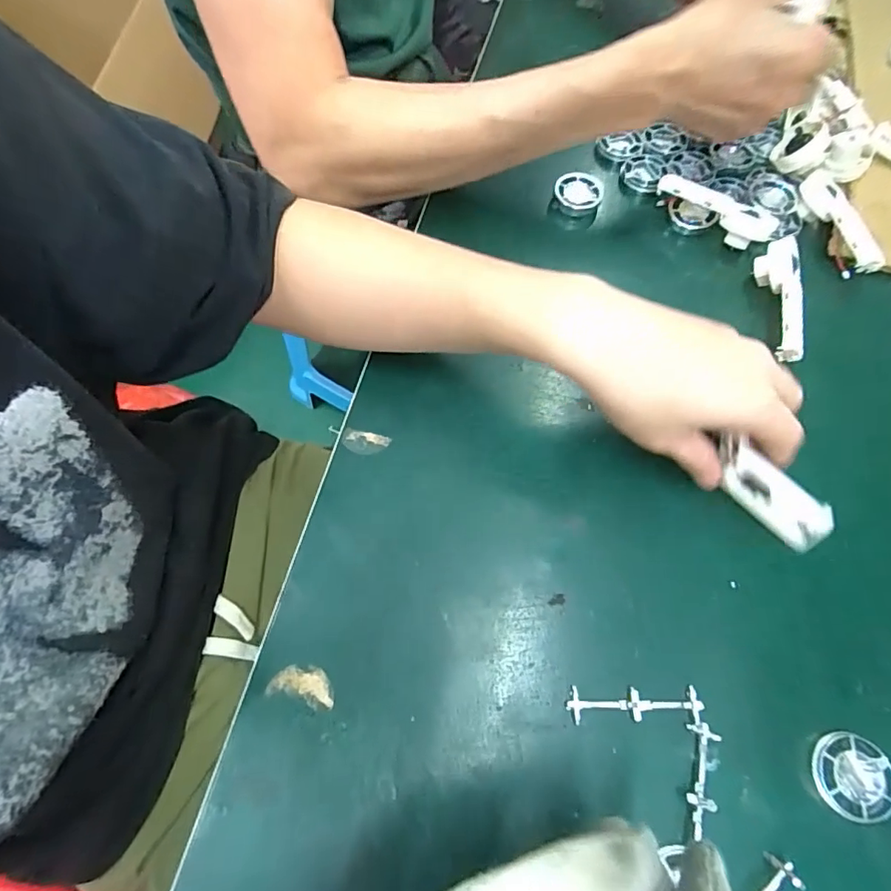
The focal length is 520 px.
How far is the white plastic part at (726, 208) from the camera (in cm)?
40.4
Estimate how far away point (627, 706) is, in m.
0.277
